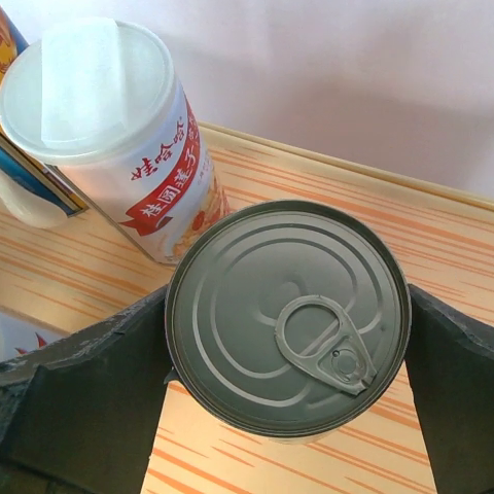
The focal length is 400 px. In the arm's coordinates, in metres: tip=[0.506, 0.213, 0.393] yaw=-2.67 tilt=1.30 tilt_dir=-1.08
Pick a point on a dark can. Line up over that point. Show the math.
Dark can: pixel (289, 314)
Going straight down, the gripper lands at: (288, 292)
Error right in the picture ≈ 0.003 m
Error up in the picture ≈ -0.015 m
Picture right, in the arm's axes = (cos(yaw), sin(yaw)) = (cos(-2.67), sin(-2.67)) = (-0.891, -0.454)
Picture up, in the arm's axes = (-sin(yaw), cos(yaw)) = (0.454, -0.891)
Move = error right * picture right + error up * picture up = 0.003 * (-0.891, -0.454) + (-0.015) * (0.454, -0.891) = (-0.009, 0.012) m
Goal = tip + move = (0.506, 0.213) + (-0.009, 0.012) = (0.497, 0.225) m
Distance to move = sqrt((-0.009)^2 + 0.012^2) = 0.015 m
Lined up to begin with (within 0.02 m)? 0.015 < 0.02, so yes
